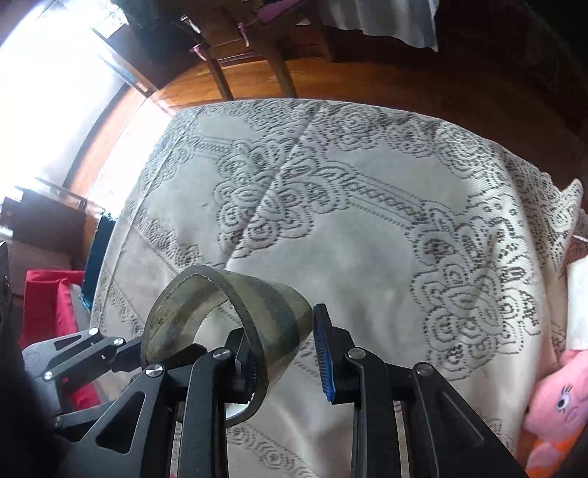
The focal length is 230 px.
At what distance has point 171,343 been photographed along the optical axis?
0.12 meters

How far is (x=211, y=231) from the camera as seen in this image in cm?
23.3

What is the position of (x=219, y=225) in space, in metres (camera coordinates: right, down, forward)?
(-0.074, -0.027, 0.231)

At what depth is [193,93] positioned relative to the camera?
4.061ft

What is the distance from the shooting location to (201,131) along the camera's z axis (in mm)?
290

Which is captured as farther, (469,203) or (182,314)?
(469,203)

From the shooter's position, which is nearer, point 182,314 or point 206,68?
point 182,314

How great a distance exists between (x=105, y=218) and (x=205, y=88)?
1120 mm

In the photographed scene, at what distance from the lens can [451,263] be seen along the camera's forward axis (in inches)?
5.79

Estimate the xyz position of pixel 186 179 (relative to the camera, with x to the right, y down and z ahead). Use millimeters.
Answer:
(-139, -97, 271)

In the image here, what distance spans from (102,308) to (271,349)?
0.40 m

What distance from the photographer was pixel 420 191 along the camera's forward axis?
0.17 meters

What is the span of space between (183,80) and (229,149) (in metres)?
2.00

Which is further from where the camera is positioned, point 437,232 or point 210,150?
point 210,150

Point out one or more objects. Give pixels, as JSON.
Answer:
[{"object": "pink plush toy", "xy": [554, 400]}]

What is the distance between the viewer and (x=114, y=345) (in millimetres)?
106

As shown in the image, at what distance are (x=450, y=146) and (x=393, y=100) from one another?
0.79 metres

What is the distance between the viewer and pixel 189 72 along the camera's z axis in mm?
1450
